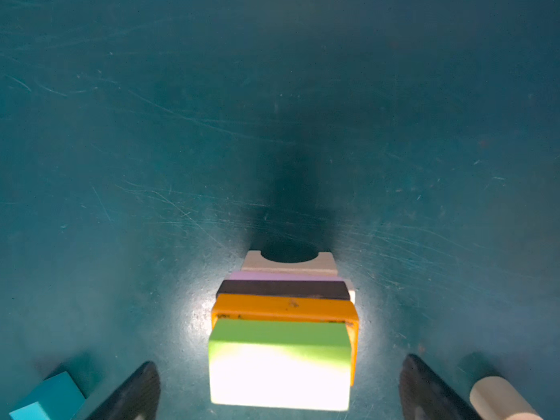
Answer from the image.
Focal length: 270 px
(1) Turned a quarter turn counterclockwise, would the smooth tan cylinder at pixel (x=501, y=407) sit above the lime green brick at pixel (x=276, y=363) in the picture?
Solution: Yes.
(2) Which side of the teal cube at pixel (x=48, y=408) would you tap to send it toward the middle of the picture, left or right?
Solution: Left.
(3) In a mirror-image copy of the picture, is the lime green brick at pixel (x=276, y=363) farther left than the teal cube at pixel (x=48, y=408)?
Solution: Yes.
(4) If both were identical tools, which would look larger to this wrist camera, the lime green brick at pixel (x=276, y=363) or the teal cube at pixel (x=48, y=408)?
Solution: The lime green brick.
